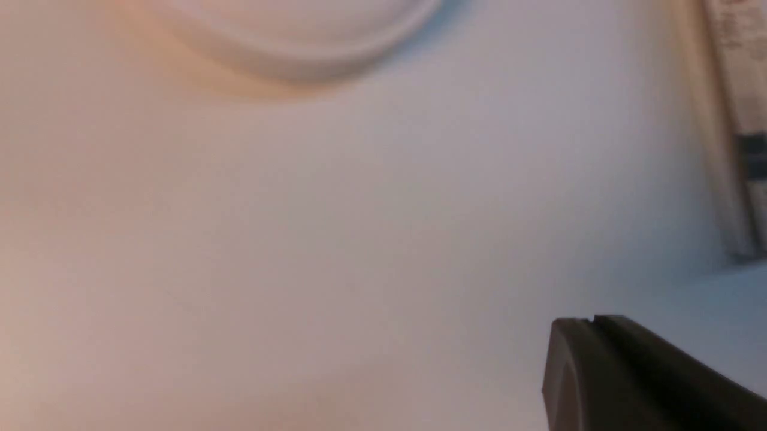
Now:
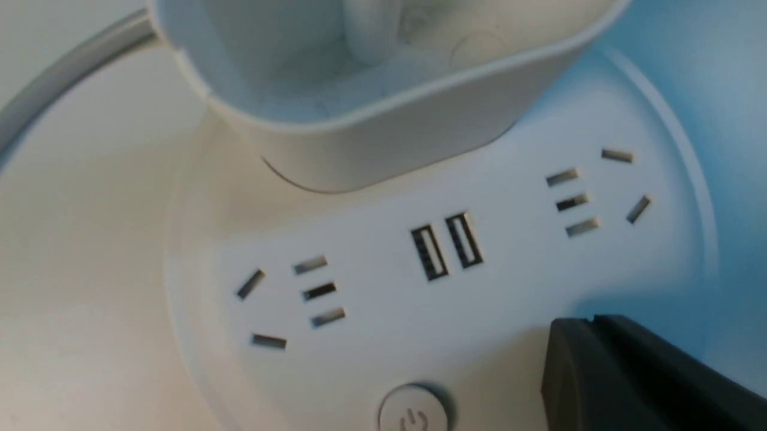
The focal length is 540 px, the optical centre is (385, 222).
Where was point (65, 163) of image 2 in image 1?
out of view
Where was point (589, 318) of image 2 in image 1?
on the gripper
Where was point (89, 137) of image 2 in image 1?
out of view
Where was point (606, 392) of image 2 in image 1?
on the gripper
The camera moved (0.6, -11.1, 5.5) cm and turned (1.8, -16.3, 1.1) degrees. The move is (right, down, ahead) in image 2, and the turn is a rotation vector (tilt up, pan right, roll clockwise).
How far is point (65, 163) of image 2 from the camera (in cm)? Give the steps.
In image 1: out of view, so can't triangulate
Estimated depth ≈ 15.0 cm
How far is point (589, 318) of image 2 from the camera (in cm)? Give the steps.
In image 1: it moves with the camera, so can't triangulate
Estimated depth ≈ 13.4 cm
